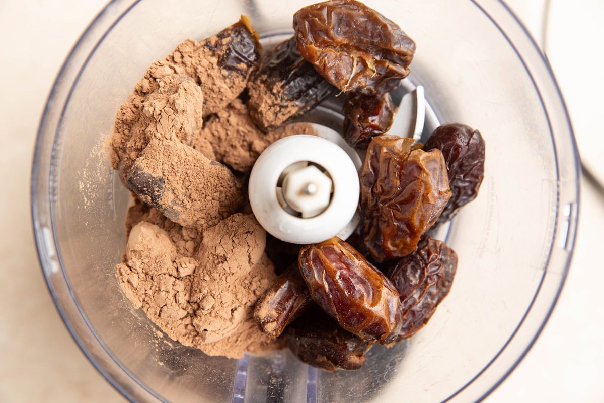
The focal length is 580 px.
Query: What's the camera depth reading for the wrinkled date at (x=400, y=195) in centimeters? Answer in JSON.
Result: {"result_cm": 19.6}
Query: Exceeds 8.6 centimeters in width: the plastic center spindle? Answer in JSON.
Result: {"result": false}
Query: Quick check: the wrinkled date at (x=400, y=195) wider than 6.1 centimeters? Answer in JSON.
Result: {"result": false}
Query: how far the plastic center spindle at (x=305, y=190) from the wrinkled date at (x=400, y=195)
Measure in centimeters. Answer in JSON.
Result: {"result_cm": 3.5}
